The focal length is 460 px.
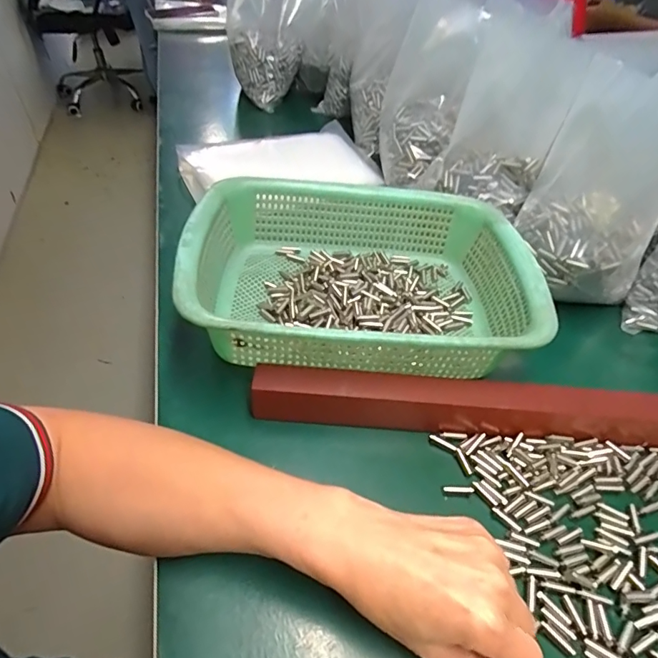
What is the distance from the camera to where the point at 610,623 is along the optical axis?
0.892ft

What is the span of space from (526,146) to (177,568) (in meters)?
0.538

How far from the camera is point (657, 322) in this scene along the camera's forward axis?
0.460m

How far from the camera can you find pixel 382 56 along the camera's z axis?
25.80 inches

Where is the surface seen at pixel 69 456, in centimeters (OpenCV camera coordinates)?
(-15.2, 7.5, 27.2)

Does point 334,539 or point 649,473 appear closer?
point 334,539

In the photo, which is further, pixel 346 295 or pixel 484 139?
pixel 484 139

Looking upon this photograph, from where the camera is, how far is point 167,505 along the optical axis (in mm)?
258

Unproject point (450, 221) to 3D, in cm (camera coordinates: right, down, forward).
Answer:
(12.9, -11.4, 49.1)

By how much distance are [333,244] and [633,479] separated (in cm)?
34.3

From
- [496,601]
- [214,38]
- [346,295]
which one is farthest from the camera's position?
[214,38]

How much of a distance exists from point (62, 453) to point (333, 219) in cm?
33.0

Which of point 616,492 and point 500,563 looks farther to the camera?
point 616,492

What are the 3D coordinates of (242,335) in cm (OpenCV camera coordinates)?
(-6.4, 0.4, 34.1)

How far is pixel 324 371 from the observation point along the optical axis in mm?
352

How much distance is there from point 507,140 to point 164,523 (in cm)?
50.8

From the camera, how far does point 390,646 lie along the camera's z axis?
0.853 feet

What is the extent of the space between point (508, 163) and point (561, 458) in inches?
12.22

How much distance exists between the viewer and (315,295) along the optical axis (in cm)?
43.6

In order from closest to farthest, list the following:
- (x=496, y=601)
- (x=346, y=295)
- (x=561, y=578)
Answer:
(x=496, y=601) < (x=561, y=578) < (x=346, y=295)

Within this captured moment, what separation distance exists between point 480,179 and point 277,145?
0.316 m

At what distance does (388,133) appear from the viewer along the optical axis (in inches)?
24.02

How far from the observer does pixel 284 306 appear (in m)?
0.436
